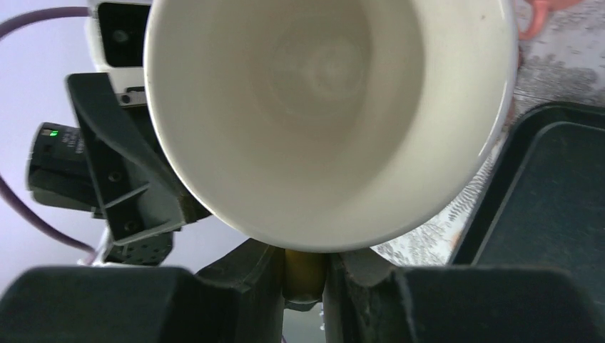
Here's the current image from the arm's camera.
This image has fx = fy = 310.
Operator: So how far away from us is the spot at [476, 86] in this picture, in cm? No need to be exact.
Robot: about 8cm
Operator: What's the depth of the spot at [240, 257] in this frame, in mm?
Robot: about 85mm
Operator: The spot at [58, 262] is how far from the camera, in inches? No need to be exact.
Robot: about 28in
